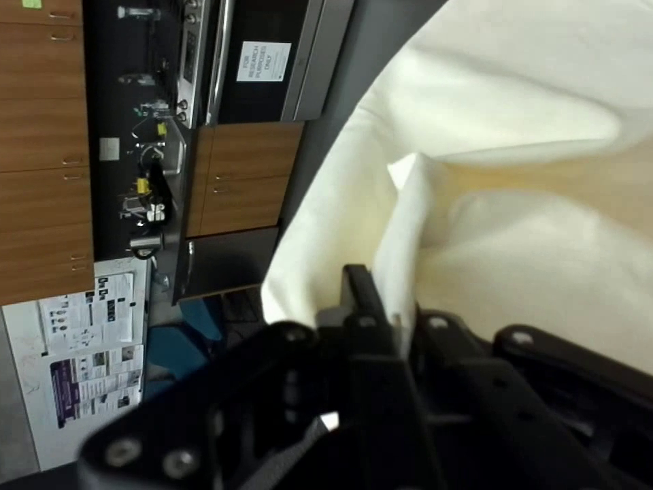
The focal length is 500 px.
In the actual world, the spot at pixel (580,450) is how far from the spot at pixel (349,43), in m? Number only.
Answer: 3.18
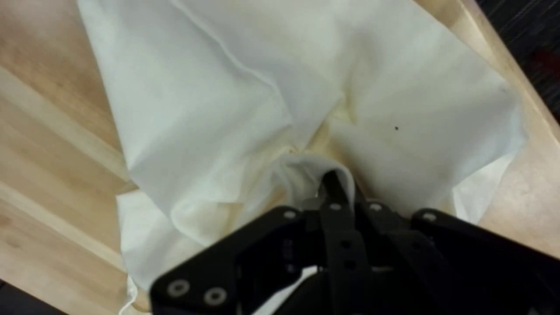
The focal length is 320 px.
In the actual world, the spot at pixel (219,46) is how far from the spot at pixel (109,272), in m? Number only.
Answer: 0.34
